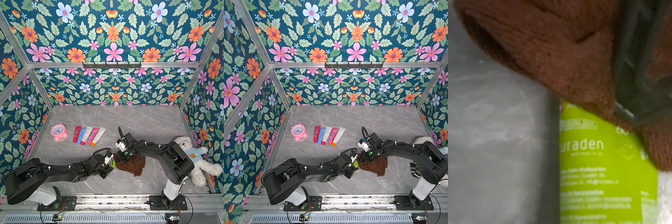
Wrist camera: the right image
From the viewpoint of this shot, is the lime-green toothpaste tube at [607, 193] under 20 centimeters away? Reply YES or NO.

YES.

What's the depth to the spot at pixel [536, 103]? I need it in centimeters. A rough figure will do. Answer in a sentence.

Measured from the camera, the spot at pixel [536, 103] is 11 centimeters away.

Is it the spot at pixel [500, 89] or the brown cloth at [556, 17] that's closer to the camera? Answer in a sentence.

Between the spot at pixel [500, 89] and the brown cloth at [556, 17], the lens is nearest to the brown cloth at [556, 17].

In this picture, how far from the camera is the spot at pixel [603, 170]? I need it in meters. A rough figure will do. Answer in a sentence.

The camera sees the spot at pixel [603, 170] at a depth of 0.09 meters.

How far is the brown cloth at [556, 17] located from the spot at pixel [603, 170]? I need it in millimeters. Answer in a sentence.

Taking depth into account, the brown cloth at [556, 17] and the spot at pixel [603, 170] are 47 millimeters apart.

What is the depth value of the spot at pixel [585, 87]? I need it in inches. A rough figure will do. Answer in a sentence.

Along the camera's viewing axis, the spot at pixel [585, 87] is 3 inches out.

